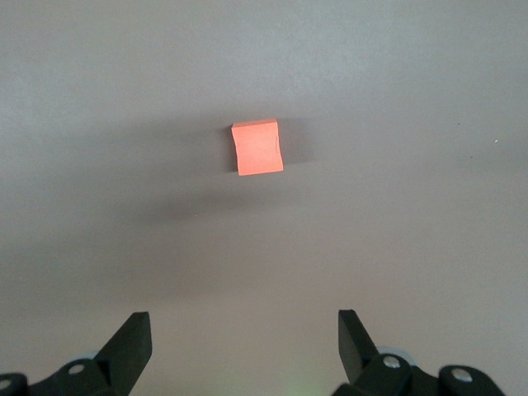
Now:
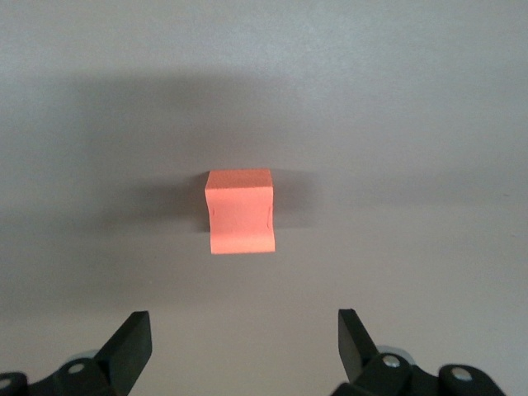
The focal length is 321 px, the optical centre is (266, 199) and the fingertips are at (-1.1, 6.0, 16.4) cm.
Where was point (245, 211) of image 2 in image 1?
[259, 141]
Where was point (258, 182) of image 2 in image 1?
[267, 121]
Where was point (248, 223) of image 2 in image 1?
[262, 151]
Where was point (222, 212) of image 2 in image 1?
[244, 143]
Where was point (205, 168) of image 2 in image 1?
[230, 122]
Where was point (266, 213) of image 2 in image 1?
[274, 142]
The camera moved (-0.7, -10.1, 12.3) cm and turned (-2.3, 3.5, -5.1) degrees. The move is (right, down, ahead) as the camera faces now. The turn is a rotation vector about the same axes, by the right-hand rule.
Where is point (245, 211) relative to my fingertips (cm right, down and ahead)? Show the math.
In image 1: (259, 141)
Lens distortion: small
With the camera's turn undone = (259, 141) rotated by (2.3, -3.5, 5.1) degrees = (245, 126)
Disparity in y = 126 - 211 = -85 px
Pixels from centre = 126 - 199 = -73 px
Depth = (focal length * move down - pixels from centre * move ahead) / disparity = (321 * (-10.1) - (-73) * 12.3) / (-85) = (-3242.1 - (-897.9)) / (-85) = -2344.2 / (-85) = 27.6 cm
Right of the camera = (x - centre x) * depth / focal length = (245 - 266) * 27.6 / 321 = -1.8 cm
Down from the camera = (y - centre y) * depth / focal length = (211 - 199) * 27.6 / 321 = 1.0 cm
From the fingertips = (right, down, depth) - fingertips = (-1.8, 1.0, 27.6) - (-1.1, 6.0, 16.4) = (-0.7, -5.0, 11.2) cm
Would closing now pinch that exact spot? no
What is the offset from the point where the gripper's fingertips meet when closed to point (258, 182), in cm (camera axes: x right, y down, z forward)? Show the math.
In image 1: (267, 121)
Lens distortion: small
With the camera's turn undone = (267, 121) rotated by (2.3, -3.5, 5.1) degrees = (255, 107)
Disparity in y = 107 - 182 = -75 px
Pixels from centre = 107 - 199 = -92 px
Depth = (focal length * move down - pixels from centre * move ahead) / disparity = (321 * (-10.1) - (-92) * 12.3) / (-75) = (-3242.1 - (-1131.6)) / (-75) = -2110.5 / (-75) = 28.1 cm
Right of the camera = (x - centre x) * depth / focal length = (258 - 266) * 28.1 / 321 = -0.7 cm
Down from the camera = (y - centre y) * depth / focal length = (182 - 199) * 28.1 / 321 = -1.5 cm
From the fingertips = (right, down, depth) - fingertips = (-0.7, -1.5, 28.1) - (-1.1, 6.0, 16.4) = (0.4, -7.5, 11.7) cm
Would closing now pinch that exact spot? no
